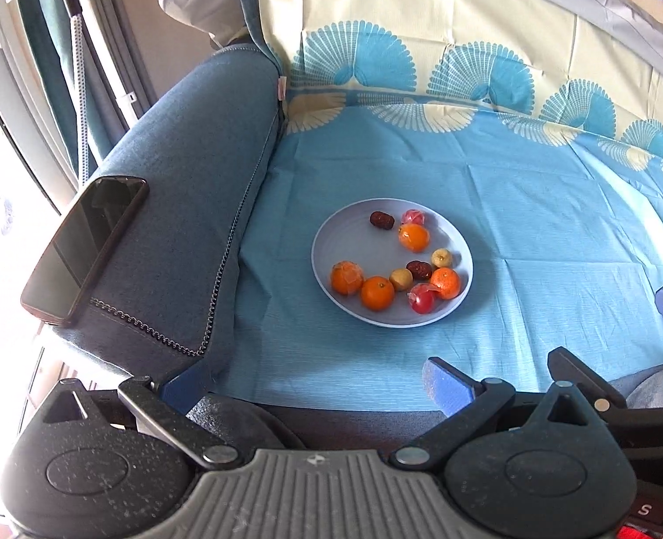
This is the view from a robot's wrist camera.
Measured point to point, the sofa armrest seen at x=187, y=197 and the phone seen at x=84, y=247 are 126 mm apart.
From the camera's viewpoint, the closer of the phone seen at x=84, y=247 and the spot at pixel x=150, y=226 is the phone seen at x=84, y=247.
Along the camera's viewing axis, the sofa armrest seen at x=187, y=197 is 317 mm out.
